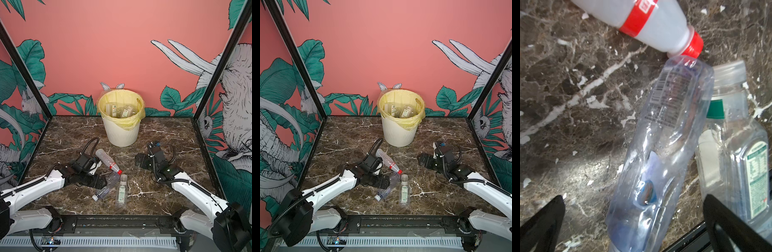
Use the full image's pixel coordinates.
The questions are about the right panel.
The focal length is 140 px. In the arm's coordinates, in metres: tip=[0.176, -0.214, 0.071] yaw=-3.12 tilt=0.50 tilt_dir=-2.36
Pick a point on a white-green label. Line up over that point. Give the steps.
White-green label: at (758, 178)
Where the gripper would land: (613, 166)
Gap right in the image ≈ 0.131 m
Gap up in the image ≈ -0.008 m
Image right, in the arm's axes = (cos(yaw), sin(yaw)) = (cos(-3.12), sin(-3.12)) = (-1.000, -0.022)
Image up, in the arm's axes = (-sin(yaw), cos(yaw)) = (0.022, -1.000)
Move = gap right × image right + gap up × image up = 0.131 × (-1.000, -0.022) + (-0.008) × (0.022, -1.000) = (-0.131, 0.005) m
Target = tip + move = (0.176, -0.214) + (-0.131, 0.005) = (0.045, -0.209) m
Distance to move = √((-0.131)² + 0.005²) = 0.131 m
Lined up before the move (within 0.02 m)? 0.131 ≥ 0.02, so no
